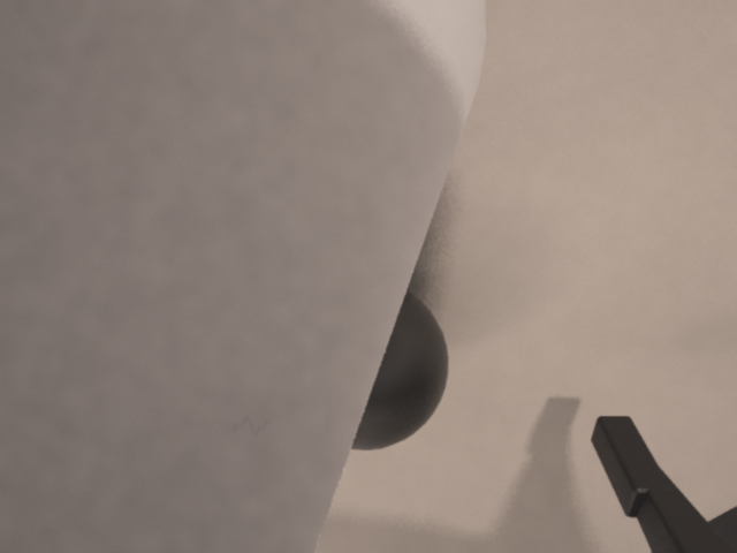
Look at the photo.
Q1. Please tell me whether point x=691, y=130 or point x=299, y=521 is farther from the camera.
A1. Given point x=691, y=130 and point x=299, y=521, the farther one from the lens is point x=691, y=130.

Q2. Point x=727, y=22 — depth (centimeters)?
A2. The image puts point x=727, y=22 at a depth of 8.9cm.

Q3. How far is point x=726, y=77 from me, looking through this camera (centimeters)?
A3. The distance between the lens and point x=726, y=77 is 9.3cm.

